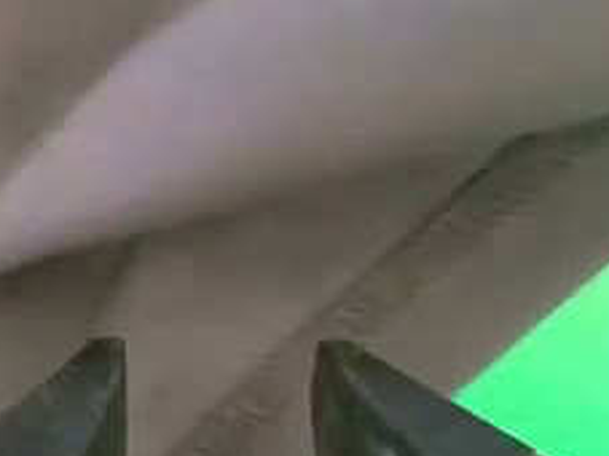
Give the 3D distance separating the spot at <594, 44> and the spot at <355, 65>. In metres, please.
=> 0.025m
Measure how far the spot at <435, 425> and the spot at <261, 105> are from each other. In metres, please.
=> 0.040m
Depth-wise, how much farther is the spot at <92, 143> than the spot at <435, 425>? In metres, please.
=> 0.020m
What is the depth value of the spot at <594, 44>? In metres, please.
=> 0.101m
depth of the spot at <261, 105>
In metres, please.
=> 0.100m
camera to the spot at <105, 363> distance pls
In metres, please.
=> 0.092m
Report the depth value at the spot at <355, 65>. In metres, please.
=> 0.099m
